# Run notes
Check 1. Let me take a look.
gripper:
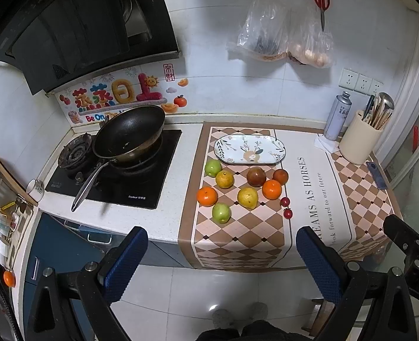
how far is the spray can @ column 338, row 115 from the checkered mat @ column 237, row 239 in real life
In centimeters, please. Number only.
66.6
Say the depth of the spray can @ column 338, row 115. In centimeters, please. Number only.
62.0
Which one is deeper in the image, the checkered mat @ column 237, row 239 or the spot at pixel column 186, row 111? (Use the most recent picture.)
spot at pixel column 186, row 111
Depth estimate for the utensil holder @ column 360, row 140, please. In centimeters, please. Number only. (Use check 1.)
53.8
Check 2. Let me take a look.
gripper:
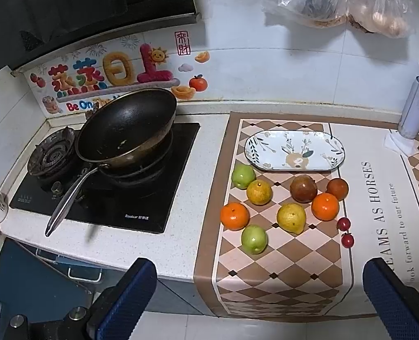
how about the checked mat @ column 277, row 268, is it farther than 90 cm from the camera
nope
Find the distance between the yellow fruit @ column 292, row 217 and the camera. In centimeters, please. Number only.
49.3
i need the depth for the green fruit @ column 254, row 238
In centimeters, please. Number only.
48.4
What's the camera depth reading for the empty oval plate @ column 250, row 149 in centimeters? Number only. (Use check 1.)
70.3
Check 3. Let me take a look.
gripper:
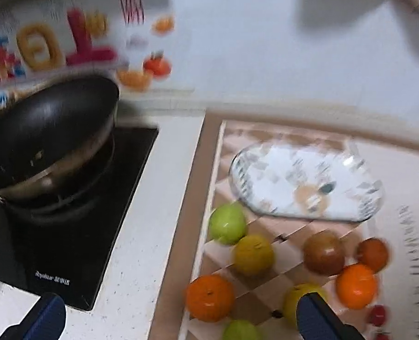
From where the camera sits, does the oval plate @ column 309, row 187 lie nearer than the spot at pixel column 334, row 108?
yep
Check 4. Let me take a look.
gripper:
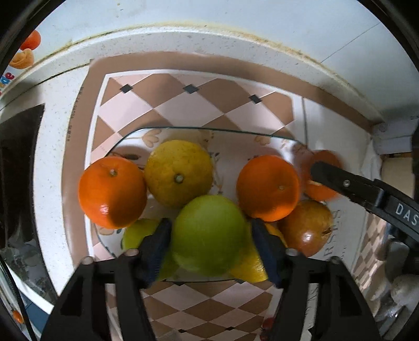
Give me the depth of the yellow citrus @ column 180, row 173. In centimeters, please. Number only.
10.9
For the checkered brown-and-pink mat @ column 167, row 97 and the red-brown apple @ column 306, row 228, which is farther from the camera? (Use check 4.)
checkered brown-and-pink mat
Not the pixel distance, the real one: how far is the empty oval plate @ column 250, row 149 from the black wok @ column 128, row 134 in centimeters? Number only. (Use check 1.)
52.3
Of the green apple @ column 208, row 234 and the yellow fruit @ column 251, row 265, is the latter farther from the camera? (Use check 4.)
yep
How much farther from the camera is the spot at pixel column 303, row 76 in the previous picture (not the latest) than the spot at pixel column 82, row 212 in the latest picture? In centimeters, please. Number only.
39.7
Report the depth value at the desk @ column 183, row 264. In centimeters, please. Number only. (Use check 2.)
52.0
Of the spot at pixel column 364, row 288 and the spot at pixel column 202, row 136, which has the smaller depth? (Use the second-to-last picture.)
spot at pixel column 364, row 288
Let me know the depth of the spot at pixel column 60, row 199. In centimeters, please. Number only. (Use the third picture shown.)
40.3
